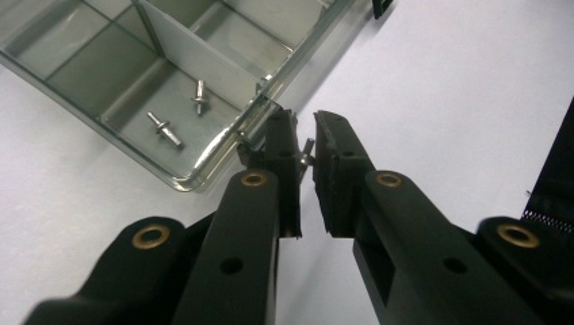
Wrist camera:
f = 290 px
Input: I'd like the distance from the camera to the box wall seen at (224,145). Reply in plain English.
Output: Close to 110 mm.
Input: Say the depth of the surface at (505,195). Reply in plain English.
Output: Around 164 mm.
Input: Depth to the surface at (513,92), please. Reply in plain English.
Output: The depth is 183 mm.
